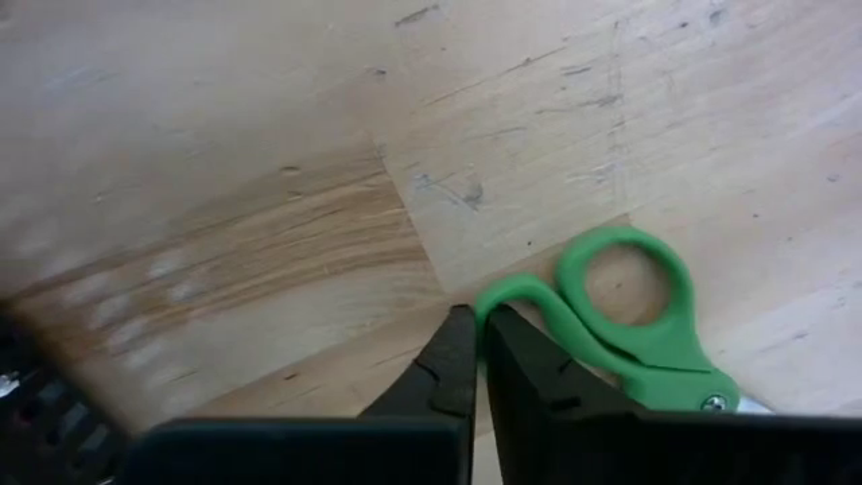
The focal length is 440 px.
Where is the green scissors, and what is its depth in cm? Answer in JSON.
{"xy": [653, 354], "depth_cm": 10.9}
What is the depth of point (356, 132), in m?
0.089
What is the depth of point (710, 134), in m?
0.097
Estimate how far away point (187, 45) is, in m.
0.082
